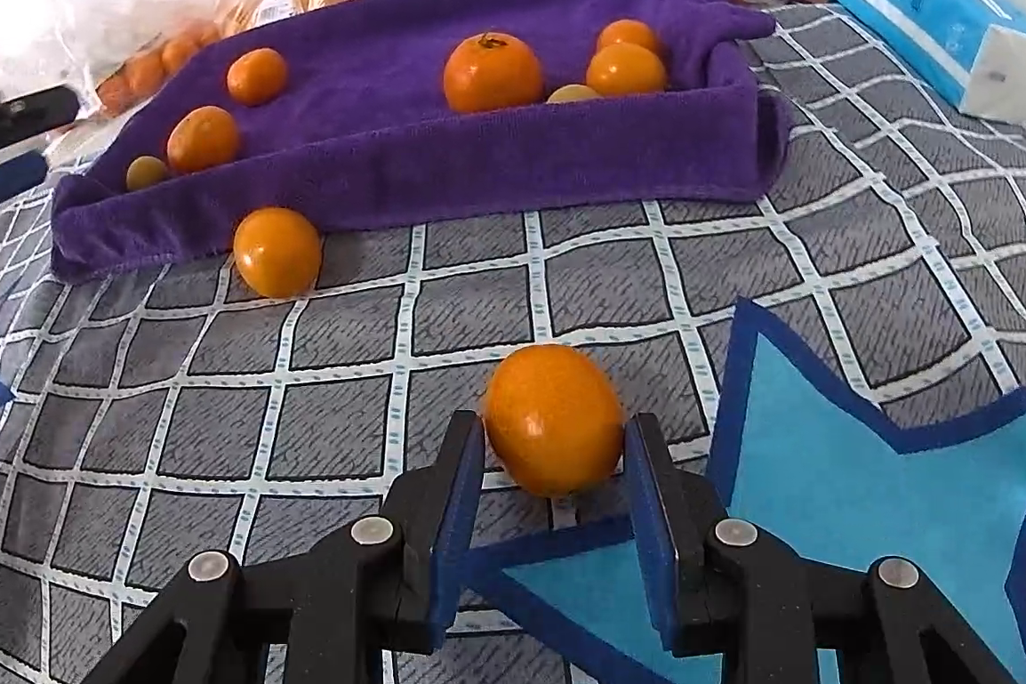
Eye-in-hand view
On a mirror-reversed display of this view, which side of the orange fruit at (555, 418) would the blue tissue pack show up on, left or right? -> left
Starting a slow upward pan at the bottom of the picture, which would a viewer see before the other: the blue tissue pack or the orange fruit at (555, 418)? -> the orange fruit
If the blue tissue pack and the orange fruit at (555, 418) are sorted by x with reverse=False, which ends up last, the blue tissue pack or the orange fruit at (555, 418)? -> the blue tissue pack
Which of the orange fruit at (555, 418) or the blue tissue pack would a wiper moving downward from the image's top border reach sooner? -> the blue tissue pack
